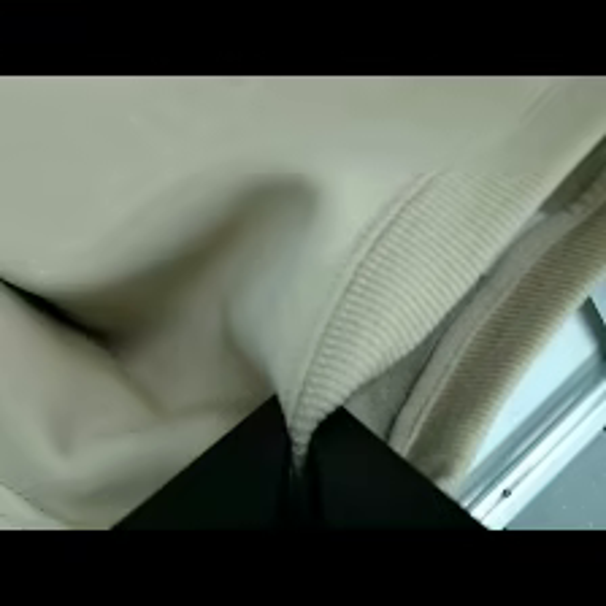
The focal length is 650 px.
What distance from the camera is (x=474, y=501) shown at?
20.93 inches

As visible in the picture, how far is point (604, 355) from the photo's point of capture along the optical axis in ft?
1.763
